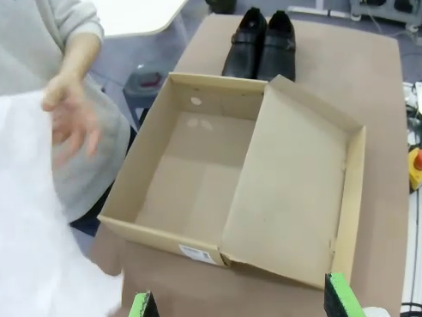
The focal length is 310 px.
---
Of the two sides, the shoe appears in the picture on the right.
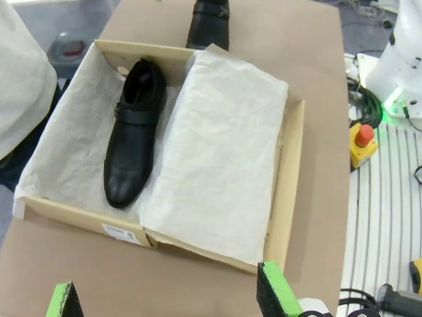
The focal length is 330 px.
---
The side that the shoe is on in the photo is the left.
